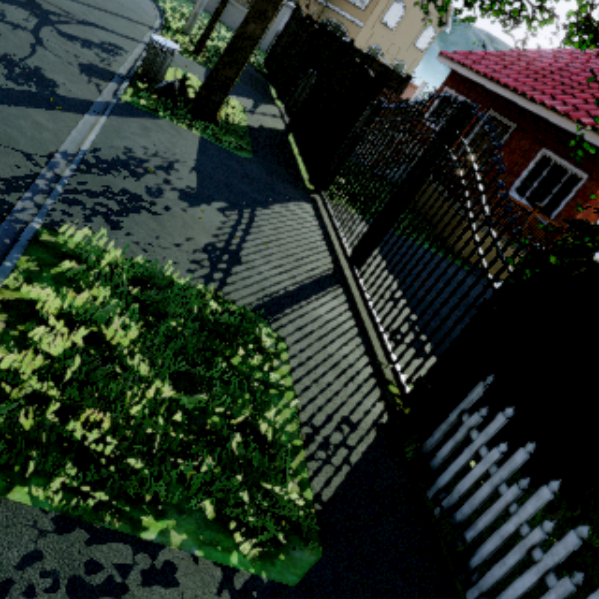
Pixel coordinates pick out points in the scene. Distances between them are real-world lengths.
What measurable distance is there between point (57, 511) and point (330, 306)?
15.8 feet

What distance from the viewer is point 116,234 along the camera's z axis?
634 centimetres

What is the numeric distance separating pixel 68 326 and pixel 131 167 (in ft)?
12.5

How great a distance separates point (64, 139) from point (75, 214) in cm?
199

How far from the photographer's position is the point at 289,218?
32.0ft

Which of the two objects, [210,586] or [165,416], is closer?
[210,586]

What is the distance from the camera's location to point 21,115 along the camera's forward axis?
7.38 metres

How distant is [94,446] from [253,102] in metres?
13.6

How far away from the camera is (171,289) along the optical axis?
6042mm

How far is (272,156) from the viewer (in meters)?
12.3

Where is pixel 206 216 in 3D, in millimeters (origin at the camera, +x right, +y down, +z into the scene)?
(-1286, -1155, 7983)

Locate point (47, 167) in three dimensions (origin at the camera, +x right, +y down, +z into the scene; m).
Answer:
(-3.02, -1.58, 6.75)

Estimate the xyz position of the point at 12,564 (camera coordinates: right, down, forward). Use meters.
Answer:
(-1.50, 1.35, 3.18)

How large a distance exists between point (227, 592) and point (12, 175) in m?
4.71

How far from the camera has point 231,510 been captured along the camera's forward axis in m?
4.25

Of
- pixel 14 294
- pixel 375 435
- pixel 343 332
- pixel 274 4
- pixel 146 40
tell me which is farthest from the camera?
pixel 146 40

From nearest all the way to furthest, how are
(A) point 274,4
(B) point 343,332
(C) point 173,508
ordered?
(C) point 173,508, (B) point 343,332, (A) point 274,4

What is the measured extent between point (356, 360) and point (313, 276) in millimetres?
1682

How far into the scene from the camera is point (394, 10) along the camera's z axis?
36605 millimetres

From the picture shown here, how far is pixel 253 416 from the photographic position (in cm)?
522

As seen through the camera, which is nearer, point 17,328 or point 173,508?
point 173,508

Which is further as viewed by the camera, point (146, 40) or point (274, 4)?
point (146, 40)

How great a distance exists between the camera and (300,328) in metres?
6.91
